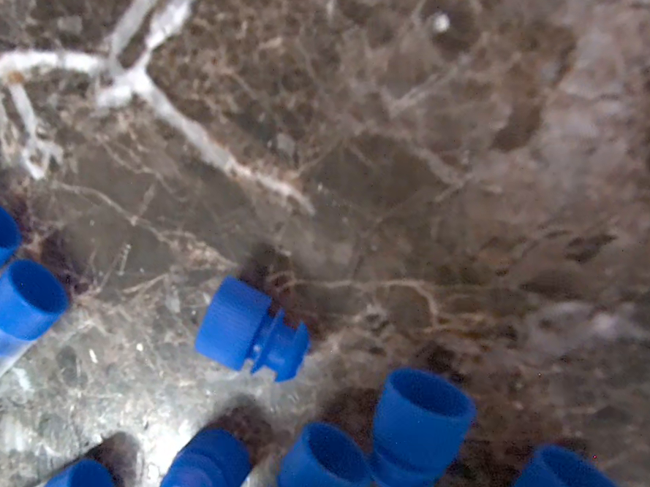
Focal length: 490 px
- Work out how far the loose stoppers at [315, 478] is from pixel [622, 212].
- 7 cm
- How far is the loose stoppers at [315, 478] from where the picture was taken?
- 9 cm
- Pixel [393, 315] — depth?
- 10 cm
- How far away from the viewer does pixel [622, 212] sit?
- 9 cm
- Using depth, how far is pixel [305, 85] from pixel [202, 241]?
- 4 cm
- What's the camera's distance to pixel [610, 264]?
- 9 cm
